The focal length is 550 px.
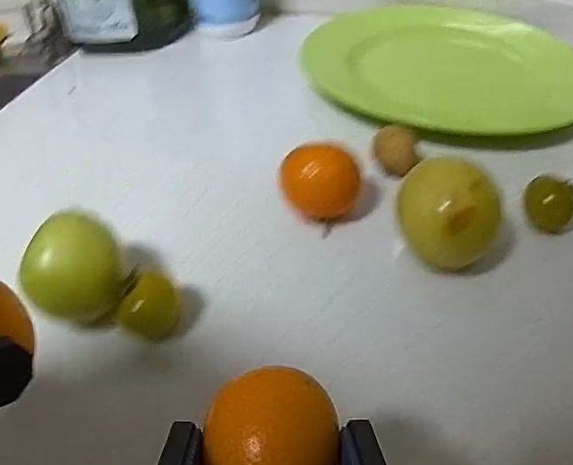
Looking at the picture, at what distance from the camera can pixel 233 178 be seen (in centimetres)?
31.1

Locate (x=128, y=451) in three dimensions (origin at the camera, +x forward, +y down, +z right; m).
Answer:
(0.188, 0.081, -0.059)

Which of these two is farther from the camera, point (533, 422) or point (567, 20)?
point (567, 20)

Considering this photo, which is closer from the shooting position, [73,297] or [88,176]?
[73,297]

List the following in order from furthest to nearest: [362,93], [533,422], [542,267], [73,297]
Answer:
[362,93] → [542,267] → [73,297] → [533,422]

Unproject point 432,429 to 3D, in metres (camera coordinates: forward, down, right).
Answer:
(0.187, 0.071, 0.054)

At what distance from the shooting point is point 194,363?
0.217 metres

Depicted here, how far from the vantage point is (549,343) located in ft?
0.690

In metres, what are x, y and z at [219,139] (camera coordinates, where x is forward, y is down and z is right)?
(0.345, -0.060, -0.042)

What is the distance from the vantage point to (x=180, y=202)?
299mm

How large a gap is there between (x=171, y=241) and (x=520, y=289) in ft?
0.563

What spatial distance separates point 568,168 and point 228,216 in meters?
0.204

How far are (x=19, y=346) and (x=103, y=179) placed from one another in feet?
0.711

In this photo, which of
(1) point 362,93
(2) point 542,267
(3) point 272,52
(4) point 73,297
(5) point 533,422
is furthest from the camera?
(3) point 272,52

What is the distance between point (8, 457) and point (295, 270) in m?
0.152

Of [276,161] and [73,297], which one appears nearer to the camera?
[73,297]

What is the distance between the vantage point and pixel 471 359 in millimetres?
208

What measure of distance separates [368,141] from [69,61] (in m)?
0.329

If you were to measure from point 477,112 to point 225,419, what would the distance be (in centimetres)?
29.1

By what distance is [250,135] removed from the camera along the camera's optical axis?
346 mm

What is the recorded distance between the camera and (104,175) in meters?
0.327

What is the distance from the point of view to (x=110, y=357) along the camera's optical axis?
0.729 ft

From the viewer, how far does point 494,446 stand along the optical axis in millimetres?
179
